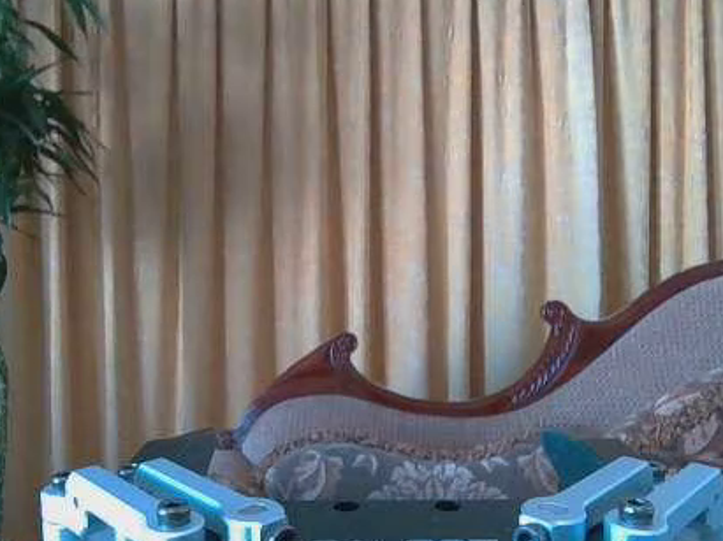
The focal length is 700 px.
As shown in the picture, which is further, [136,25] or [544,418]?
[136,25]

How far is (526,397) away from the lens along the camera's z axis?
5.973 ft

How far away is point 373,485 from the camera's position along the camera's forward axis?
1.531m

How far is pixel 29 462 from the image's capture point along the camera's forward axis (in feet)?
7.817

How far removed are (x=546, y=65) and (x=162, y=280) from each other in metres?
1.505

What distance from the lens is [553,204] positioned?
7.720 ft

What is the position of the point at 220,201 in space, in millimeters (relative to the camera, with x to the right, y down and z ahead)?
(-489, -241, 2395)

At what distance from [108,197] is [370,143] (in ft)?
3.054

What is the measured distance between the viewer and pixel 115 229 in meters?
2.395

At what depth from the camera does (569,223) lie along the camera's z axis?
7.635 ft

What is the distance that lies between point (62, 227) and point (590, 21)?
6.357ft

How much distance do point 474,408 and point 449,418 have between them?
0.245 feet

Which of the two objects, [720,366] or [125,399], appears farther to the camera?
[125,399]

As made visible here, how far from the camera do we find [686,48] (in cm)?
238.9

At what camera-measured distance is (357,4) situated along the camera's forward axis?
238.5 cm

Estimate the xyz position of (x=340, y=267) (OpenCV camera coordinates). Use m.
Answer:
(-0.075, -0.010, 2.405)

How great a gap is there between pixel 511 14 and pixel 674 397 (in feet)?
4.574

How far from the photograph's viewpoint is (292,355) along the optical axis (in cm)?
237.1

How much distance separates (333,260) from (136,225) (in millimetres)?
698

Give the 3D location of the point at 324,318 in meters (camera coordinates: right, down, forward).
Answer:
(-0.128, 0.165, 2.369)

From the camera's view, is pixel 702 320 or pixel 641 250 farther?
pixel 641 250
